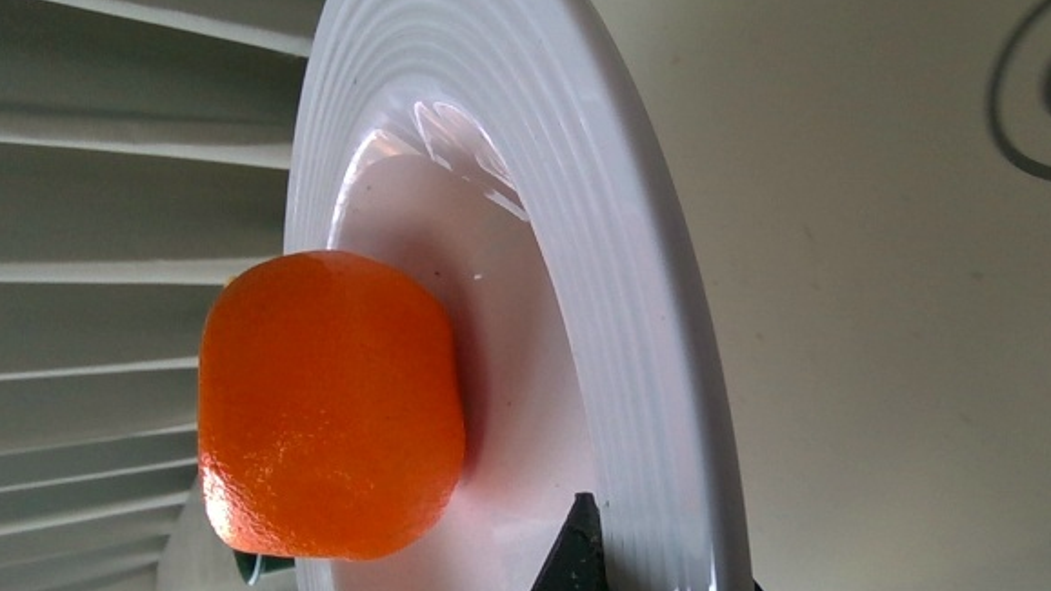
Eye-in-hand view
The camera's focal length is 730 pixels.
(1) Taking depth into account, what's the distance between the plate at 479,197 and the orange at 330,402, in millimeters? No need to be exact.
Solution: 51mm
(2) Could you tell me whether the orange would fit into a gap 120mm wide? Return a boolean.
Solution: true
(3) Tell me the distance from the viewpoint to the plate at 479,197. Answer in millimeters. No need to be exact.
Solution: 147mm
